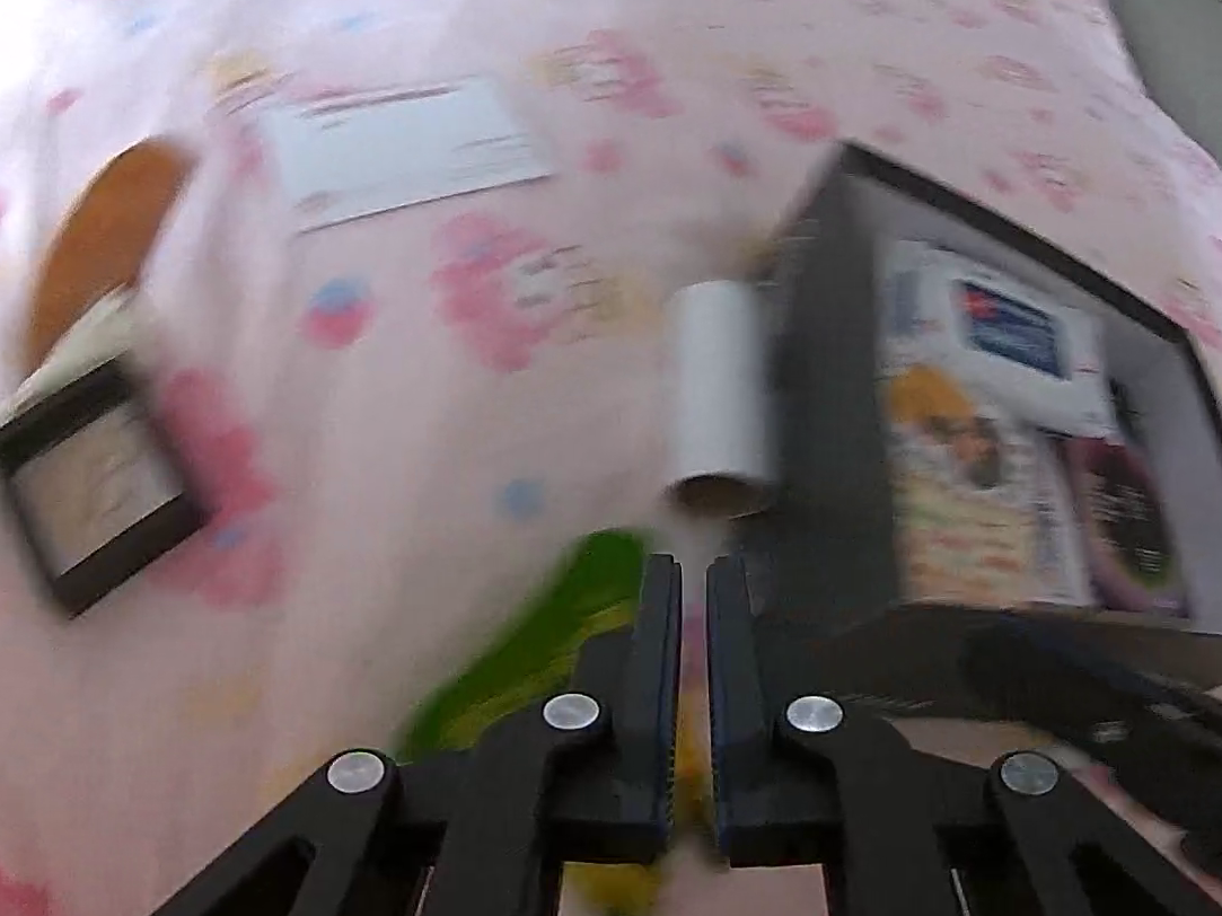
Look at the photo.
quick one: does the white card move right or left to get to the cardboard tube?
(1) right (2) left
(1) right
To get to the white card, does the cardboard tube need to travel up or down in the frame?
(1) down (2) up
(2) up
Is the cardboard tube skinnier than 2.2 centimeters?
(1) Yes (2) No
(2) No
